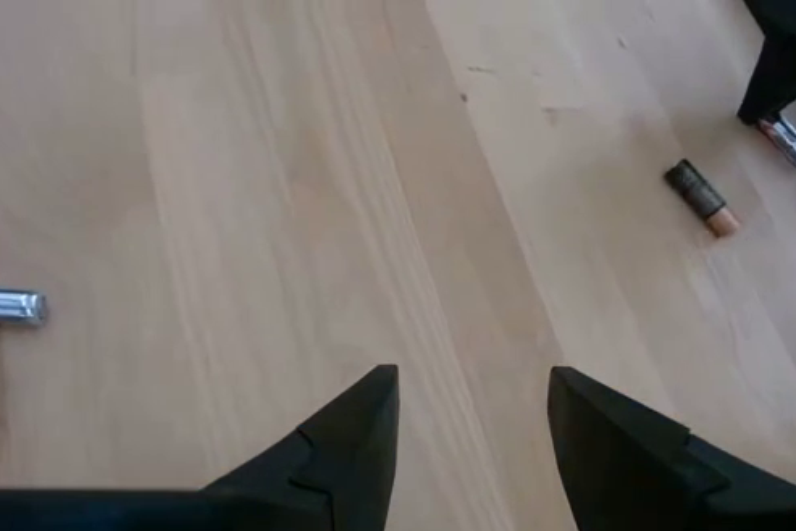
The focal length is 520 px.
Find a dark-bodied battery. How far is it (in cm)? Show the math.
Location: (685, 178)
Endpoints: (674, 167), (733, 231)
Size in pixels = √((733 - 674)² + (231 - 167)²) = 87 px
Physical size ≈ 4.8 cm
Depth = focal length · physical size / size in pixels = 520 · 4.8 / 87 = 28.7 cm
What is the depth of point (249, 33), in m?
0.22
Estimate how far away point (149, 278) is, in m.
0.17
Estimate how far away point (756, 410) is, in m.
0.25
